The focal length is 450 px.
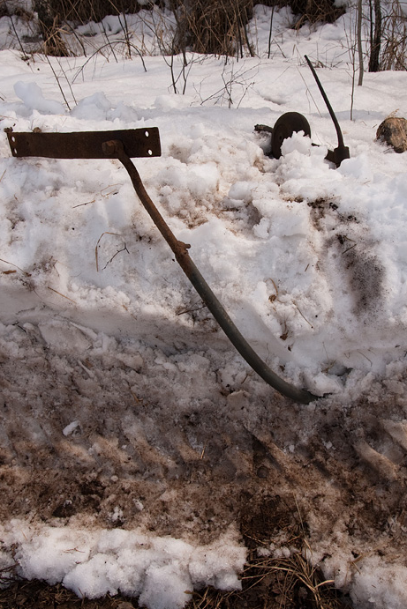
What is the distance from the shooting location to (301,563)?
1.46 metres

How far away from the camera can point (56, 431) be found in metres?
1.79

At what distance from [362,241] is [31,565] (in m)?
1.69

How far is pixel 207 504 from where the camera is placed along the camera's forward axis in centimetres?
161

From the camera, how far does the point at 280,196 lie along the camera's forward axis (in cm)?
203

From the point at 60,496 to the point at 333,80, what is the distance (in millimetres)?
3561

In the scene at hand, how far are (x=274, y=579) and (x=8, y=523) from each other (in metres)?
0.92

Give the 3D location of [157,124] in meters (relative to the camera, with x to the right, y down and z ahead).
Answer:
(-0.25, -0.97, 2.38)

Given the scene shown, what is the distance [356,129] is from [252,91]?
0.95 meters

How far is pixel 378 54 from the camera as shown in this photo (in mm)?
4020

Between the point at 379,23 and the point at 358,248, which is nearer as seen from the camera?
the point at 358,248

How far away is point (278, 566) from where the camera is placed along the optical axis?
1466mm

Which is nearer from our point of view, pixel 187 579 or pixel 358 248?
pixel 187 579

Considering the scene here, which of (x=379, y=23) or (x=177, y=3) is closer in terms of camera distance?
(x=379, y=23)

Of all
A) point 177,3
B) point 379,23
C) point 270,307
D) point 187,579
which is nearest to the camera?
point 187,579

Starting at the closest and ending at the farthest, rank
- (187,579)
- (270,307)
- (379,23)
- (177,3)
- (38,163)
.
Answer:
(187,579) < (270,307) < (38,163) < (379,23) < (177,3)

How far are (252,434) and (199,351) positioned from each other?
39 centimetres

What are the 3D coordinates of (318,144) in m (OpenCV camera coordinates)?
(0.64, -0.90, 2.44)

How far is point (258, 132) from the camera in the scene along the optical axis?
2513 millimetres

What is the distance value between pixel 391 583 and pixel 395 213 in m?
1.34

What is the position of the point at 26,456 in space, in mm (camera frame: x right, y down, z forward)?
(-671, 576, 1758)

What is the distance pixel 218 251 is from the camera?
1.87 metres

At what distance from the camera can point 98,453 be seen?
174 centimetres
